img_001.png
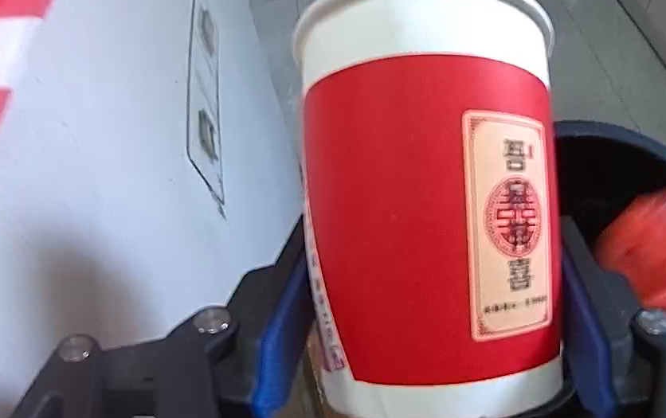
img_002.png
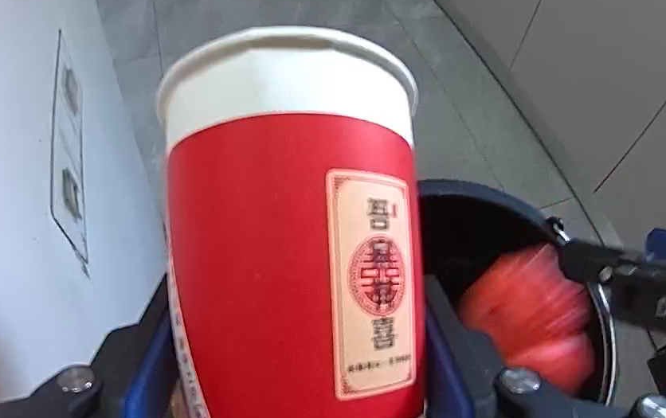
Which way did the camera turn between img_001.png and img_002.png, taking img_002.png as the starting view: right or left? left
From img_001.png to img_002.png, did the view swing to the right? yes
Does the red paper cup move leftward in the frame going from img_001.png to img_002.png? yes
